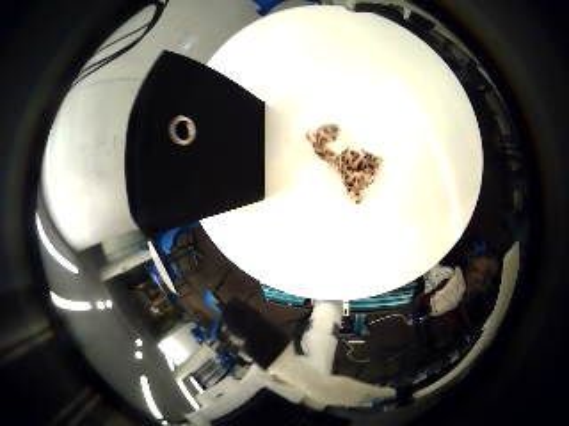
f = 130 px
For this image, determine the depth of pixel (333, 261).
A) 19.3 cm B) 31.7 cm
B
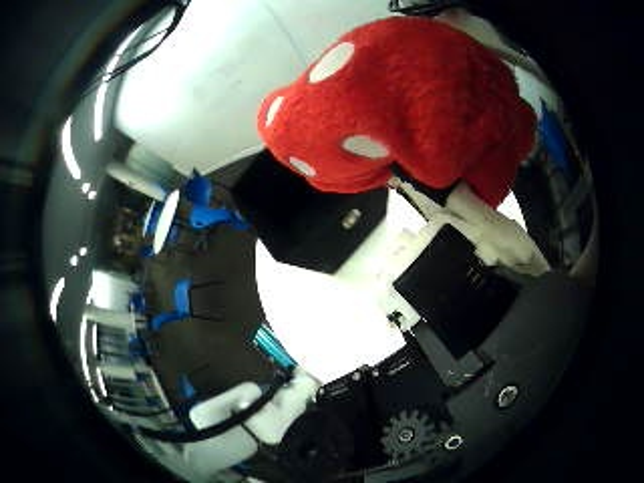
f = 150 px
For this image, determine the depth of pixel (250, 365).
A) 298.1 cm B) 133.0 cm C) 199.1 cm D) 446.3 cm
B
